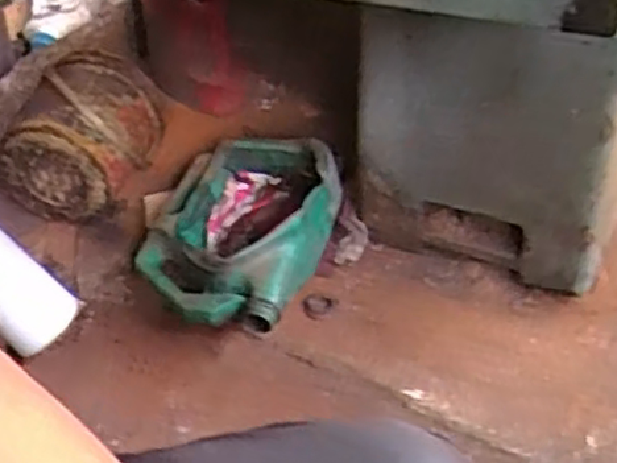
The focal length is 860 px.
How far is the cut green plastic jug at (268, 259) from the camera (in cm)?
115.2
